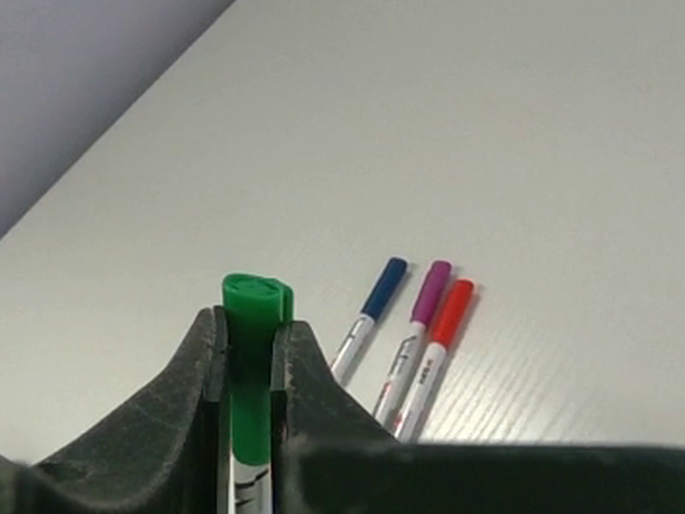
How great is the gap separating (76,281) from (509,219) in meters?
0.340

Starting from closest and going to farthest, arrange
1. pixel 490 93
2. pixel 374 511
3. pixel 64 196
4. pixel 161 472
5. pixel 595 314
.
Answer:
pixel 374 511, pixel 161 472, pixel 595 314, pixel 490 93, pixel 64 196

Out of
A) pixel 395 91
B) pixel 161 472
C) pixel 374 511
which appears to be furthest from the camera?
pixel 395 91

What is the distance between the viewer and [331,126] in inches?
22.90

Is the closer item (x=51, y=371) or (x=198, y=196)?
(x=51, y=371)

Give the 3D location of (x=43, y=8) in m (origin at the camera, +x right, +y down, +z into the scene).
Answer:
(-0.284, -0.236, 0.699)

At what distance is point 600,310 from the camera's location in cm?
39.4

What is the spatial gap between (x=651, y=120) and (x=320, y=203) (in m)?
0.215

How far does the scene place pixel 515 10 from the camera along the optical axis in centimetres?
57.7

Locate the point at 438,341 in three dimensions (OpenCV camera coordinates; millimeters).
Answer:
(51, 45, 412)

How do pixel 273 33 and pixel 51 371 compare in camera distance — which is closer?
pixel 51 371

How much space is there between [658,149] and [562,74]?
10.0 cm

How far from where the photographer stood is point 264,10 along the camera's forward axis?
2.445 feet

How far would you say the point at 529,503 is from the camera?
0.110 ft

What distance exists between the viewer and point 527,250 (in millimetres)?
435

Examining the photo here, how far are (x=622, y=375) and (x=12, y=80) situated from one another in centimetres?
59.7

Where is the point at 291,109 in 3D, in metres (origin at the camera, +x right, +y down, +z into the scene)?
(-0.042, -0.121, 0.617)

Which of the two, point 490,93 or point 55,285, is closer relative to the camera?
point 490,93

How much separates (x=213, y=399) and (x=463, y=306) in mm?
333

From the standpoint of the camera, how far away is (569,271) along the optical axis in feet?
1.358

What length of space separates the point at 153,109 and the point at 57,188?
0.118 m

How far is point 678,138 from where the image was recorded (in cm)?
44.0

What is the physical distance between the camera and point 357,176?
53.3 centimetres
